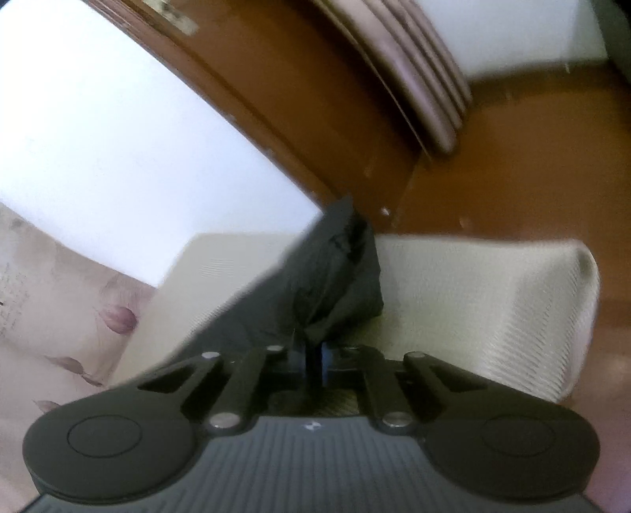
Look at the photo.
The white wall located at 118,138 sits 47.6 cm from the camera.
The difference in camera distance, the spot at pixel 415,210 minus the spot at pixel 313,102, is 30.7 cm.
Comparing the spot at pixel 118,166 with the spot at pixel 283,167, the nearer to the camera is the spot at pixel 118,166.
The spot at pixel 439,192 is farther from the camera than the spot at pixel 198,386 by 95.1 cm.
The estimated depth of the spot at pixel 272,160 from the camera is 70.5 cm.
